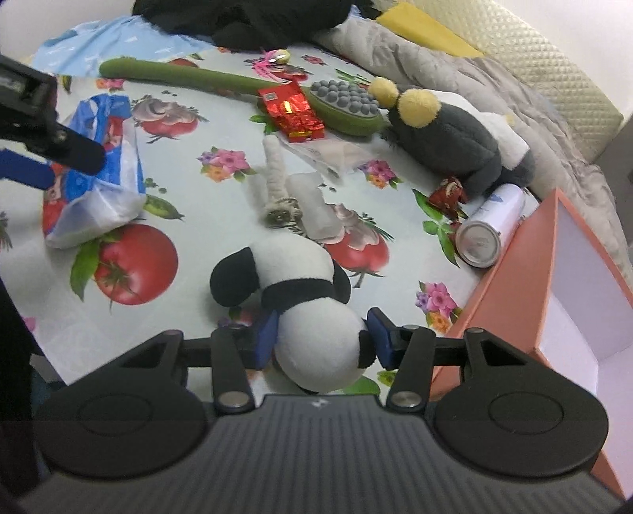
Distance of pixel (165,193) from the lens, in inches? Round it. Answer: 9 in
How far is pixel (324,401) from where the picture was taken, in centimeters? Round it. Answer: 6 cm
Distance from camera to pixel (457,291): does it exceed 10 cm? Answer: Yes
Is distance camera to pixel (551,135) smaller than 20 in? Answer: No
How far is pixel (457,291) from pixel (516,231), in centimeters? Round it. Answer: 15 cm
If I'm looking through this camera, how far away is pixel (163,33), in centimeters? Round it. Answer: 45 cm
